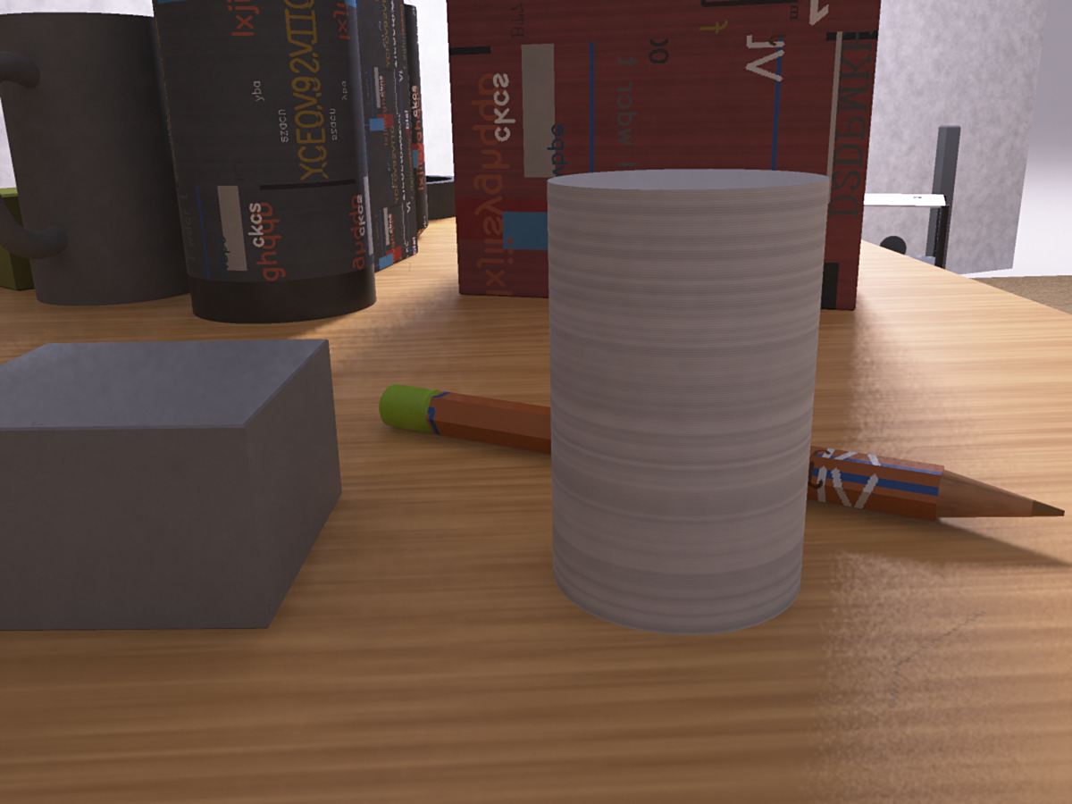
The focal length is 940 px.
- deeper of the surface at (831, 89) and the block at (162, 481): surface at (831, 89)
- distance from camera to the cylinder at (682, 391) (millimeters): 121
- measured depth of the surface at (840, 31) (millimeters): 307
- closest between the surface at (438, 643) and the surface at (102, 159): surface at (438, 643)
